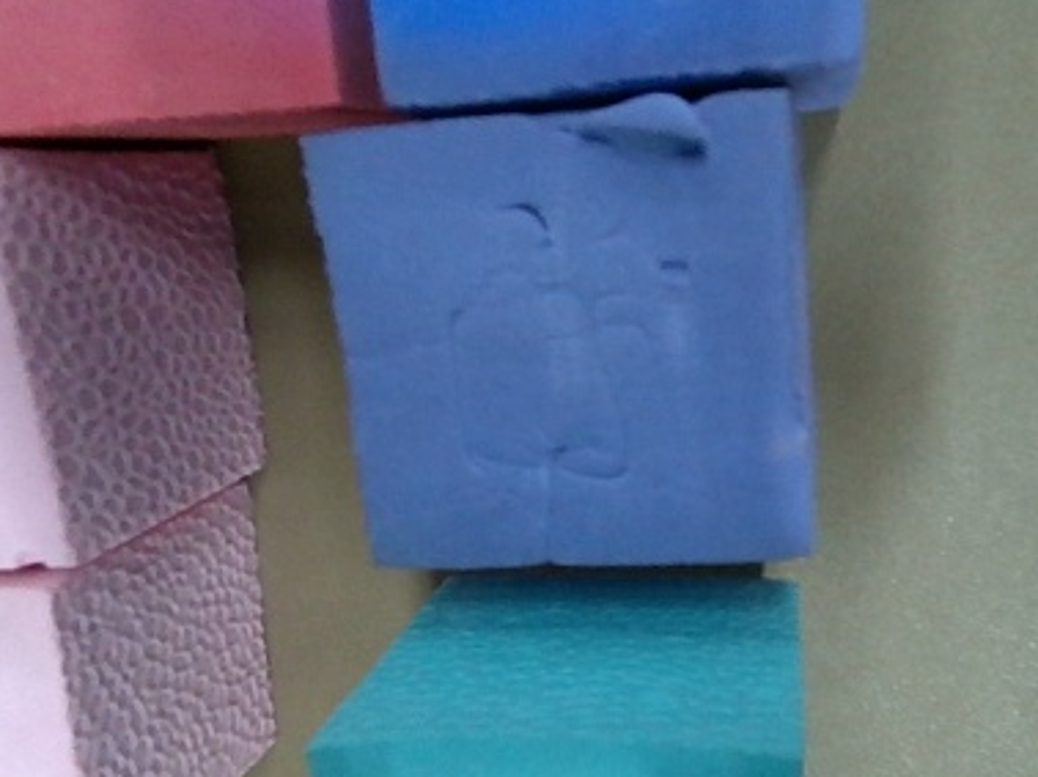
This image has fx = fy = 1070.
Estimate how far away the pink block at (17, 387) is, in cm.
15.2
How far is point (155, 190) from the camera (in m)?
0.175
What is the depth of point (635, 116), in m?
0.124
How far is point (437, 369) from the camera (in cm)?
13.8
